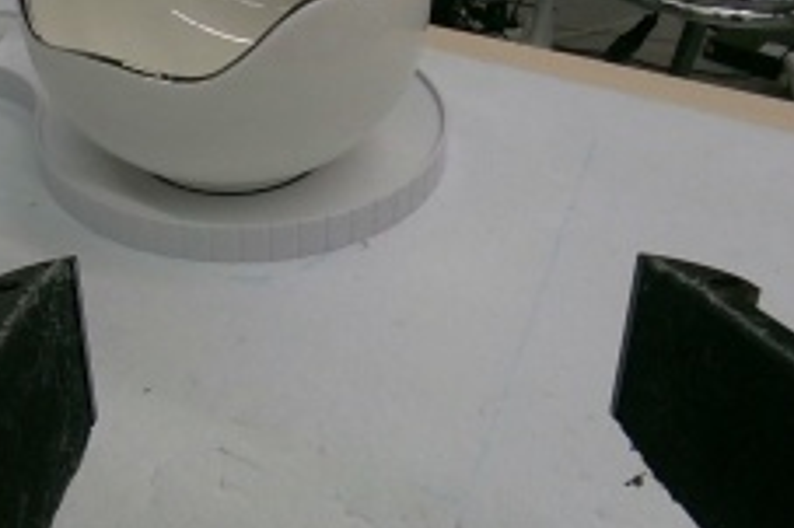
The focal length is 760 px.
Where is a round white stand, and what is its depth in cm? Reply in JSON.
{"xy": [323, 215], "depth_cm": 26.1}
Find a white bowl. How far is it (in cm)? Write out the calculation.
Position in the image: (274, 92)
Edges: (33, 59), (414, 59)
Apparent span = 414 − 33 = 381 px
Actual span ≈ 11.7 cm
Depth = focal length × actual span / apparent span = 760 × 11.7 / 381 = 23.3 cm
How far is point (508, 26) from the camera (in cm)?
186.9
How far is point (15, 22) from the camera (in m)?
0.371
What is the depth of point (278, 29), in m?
0.202
